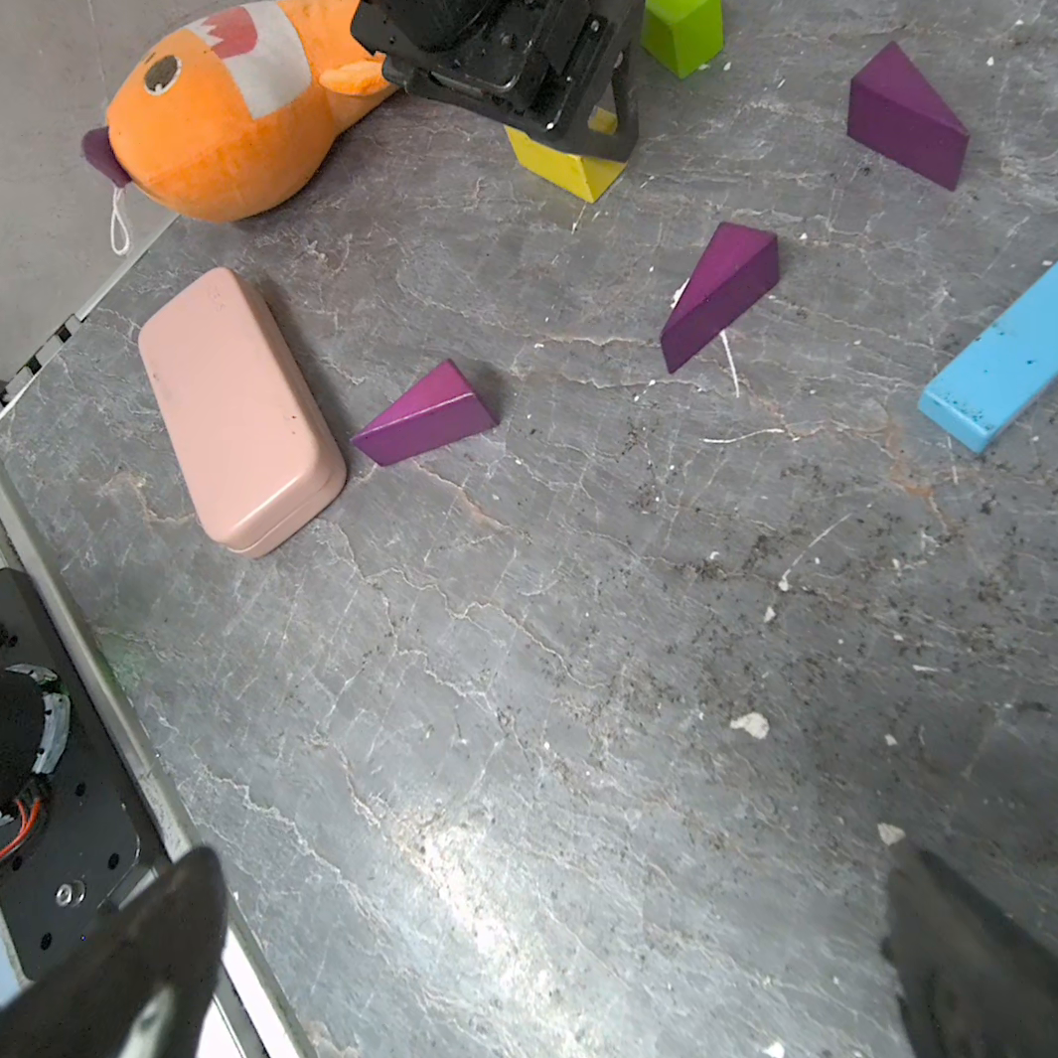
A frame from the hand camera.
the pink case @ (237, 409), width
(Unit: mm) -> 74 mm
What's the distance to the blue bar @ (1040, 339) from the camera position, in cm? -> 25 cm
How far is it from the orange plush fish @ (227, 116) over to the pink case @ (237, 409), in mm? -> 151 mm
